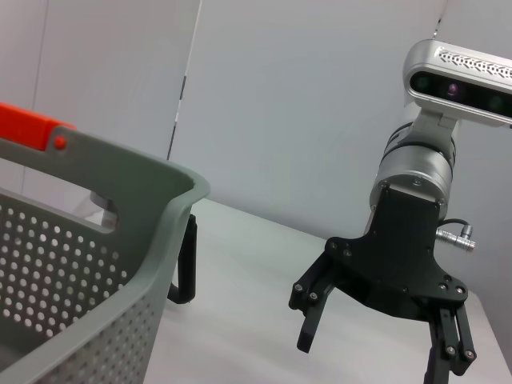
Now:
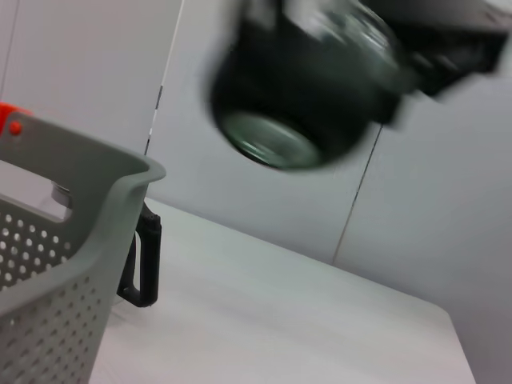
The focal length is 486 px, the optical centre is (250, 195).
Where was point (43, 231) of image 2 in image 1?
[91, 242]
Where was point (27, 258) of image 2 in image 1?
[76, 266]
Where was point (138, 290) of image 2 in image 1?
[176, 286]
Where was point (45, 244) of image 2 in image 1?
[93, 254]
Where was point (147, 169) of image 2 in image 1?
[193, 185]
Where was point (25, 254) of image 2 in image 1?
[74, 263]
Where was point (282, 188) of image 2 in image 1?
[307, 175]
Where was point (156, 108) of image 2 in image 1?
[180, 98]
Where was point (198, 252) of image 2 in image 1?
[228, 243]
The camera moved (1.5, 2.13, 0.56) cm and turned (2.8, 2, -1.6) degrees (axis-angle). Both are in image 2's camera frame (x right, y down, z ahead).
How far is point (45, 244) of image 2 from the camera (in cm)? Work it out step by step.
Match in image 1: (93, 254)
Lens distortion: small
Corrected for the turn = (93, 254) rotated by (-2.8, -2, 1.6) degrees = (71, 274)
Disparity in y = 274 − 244 = 30 px
Pixels from centre = 274 − 195 = 79 px
Depth = (focal length × move down − pixels from centre × move ahead) / disparity = (486 × 2.13 − 79 × 0.56) / 30 = (1035.18 − 44.24) / 30 = 990.94 / 30 = 33.0 cm
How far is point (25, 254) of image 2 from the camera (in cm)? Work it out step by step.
Match in image 1: (74, 263)
Lens distortion: small
Corrected for the turn = (74, 263) rotated by (-2.8, -2, 1.6) degrees = (51, 283)
Disparity in y = 283 − 254 = 29 px
Pixels from centre = 283 − 195 = 88 px
Depth = (focal length × move down − pixels from centre × move ahead) / disparity = (486 × 2.13 − 88 × 0.56) / 29 = (1035.18 − 49.28) / 29 = 985.9 / 29 = 34.0 cm
